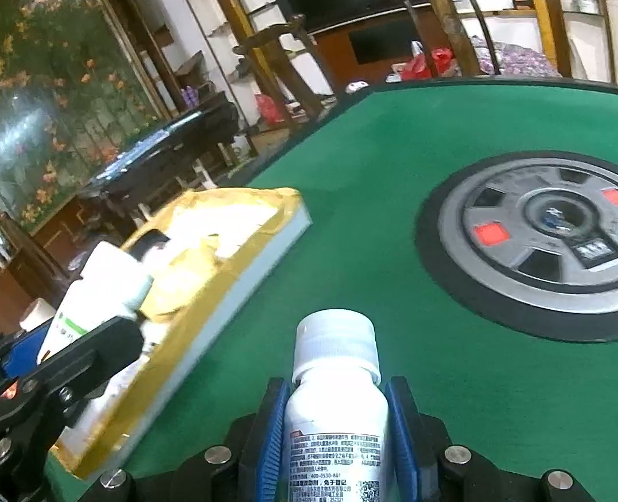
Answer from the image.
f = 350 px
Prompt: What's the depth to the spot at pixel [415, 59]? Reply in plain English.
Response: I'd say 163.6 cm.

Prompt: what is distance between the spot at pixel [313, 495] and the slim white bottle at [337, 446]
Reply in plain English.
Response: Roughly 1.5 cm in a straight line.

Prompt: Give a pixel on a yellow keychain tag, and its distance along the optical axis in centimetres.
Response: I don't see the yellow keychain tag anywhere in the frame.

